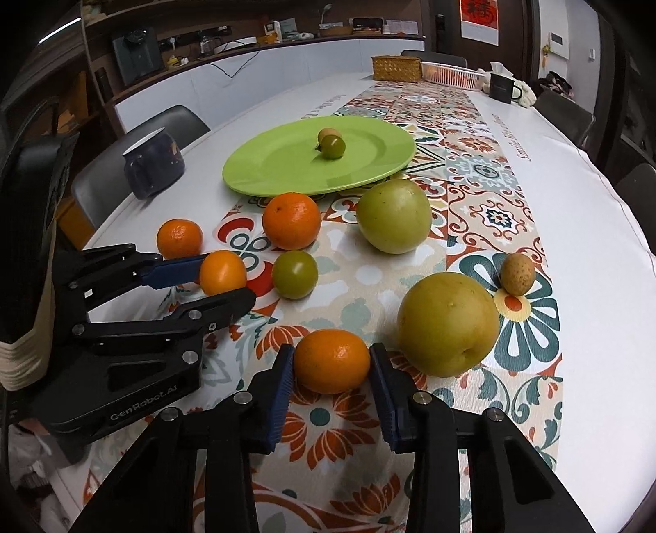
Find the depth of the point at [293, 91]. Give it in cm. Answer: Around 64.1 centimetres.
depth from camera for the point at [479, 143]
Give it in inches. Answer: It's roughly 11.2 inches from the lens.
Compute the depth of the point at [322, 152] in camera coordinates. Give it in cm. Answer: 25.1 centimetres.
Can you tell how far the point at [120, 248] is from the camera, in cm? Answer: Looks like 12.5 centimetres.
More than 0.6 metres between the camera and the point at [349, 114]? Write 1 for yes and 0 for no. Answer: 0
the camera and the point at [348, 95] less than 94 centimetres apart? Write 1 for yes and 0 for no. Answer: 1
